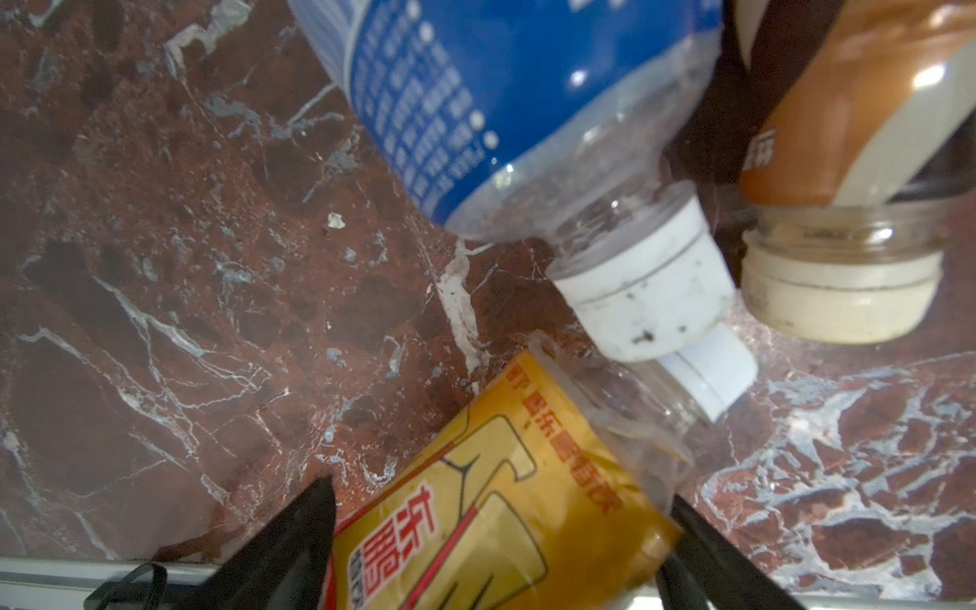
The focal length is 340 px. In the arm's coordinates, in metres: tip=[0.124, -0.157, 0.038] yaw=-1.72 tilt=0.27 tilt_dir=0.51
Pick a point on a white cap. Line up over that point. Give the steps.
White cap: at (656, 295)
Spot straight below the gripper: (483, 501)
Offset right in the picture ≈ 0.034 m
Offset up in the picture ≈ 0.059 m
Picture right, in the arm's axes = (cos(yaw), sin(yaw)) = (cos(-1.72), sin(-1.72)) = (-0.149, -0.989)
Picture up, in the arm's axes = (-sin(yaw), cos(yaw)) = (0.989, -0.149)
Move = offset right * picture right + offset up * picture up = 0.034 * (-0.149, -0.989) + 0.059 * (0.989, -0.149) = (0.053, -0.042) m
Target = tip + move = (0.124, -0.157) + (0.053, -0.042) = (0.177, -0.199) m
Distance to move = sqrt(0.053^2 + (-0.042)^2) = 0.068 m
Lined up before moving (within 0.02 m)? 0.068 >= 0.02, so no
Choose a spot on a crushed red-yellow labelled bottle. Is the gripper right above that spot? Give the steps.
Crushed red-yellow labelled bottle: at (523, 513)
Spot straight below the gripper: (483, 501)
Offset right in the picture ≈ 0.011 m
Offset up in the picture ≈ 0.018 m (as if seen from straight overhead; perspective puts the point's pixel below the landing spot)
Picture right, in the arm's axes = (cos(yaw), sin(yaw)) = (cos(-1.72), sin(-1.72)) = (-0.149, -0.989)
Picture up, in the arm's axes = (-sin(yaw), cos(yaw)) = (0.989, -0.149)
Move = offset right * picture right + offset up * picture up = 0.011 * (-0.149, -0.989) + 0.018 * (0.989, -0.149) = (0.016, -0.014) m
Target = tip + move = (0.124, -0.157) + (0.016, -0.014) = (0.140, -0.171) m
Distance to move = sqrt(0.016^2 + (-0.014)^2) = 0.021 m
Lined up (within 0.02 m)? 0.021 >= 0.02, so no
